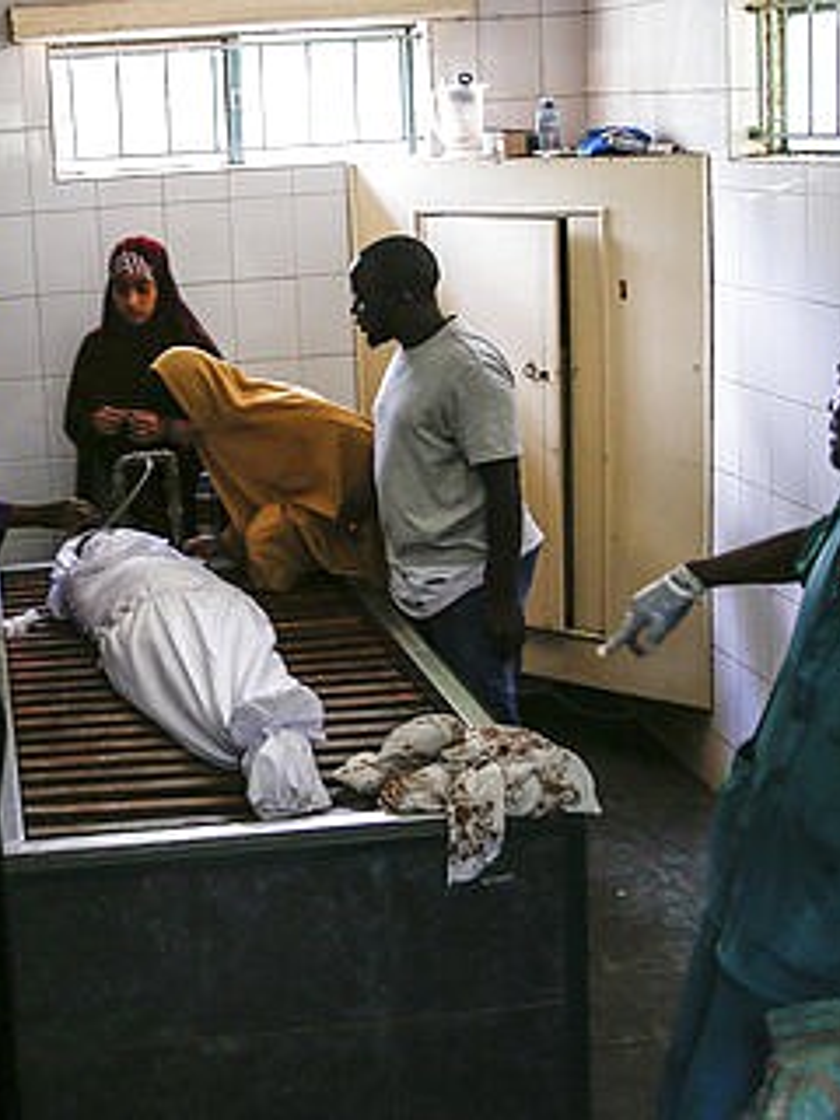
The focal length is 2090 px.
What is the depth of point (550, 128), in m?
6.121
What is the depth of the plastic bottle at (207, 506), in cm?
600.4
